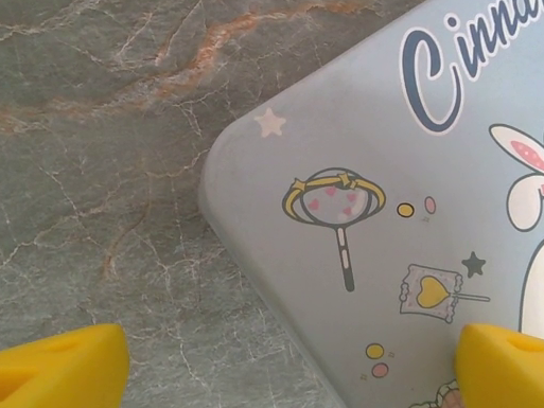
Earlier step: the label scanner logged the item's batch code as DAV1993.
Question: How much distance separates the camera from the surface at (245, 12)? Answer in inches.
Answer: approx. 6.3 in

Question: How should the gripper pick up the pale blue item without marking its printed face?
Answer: Grip it gently by its edges and avoid scraping the printed face.

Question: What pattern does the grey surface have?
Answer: Marble-like white and rusty-brown veins

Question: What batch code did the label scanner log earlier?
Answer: DAV1993

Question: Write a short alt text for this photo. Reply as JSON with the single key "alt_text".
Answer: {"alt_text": "Yellow gripper fingers near a pale blue item with rounded corners and cartoon drawings, on a grey veined surface"}

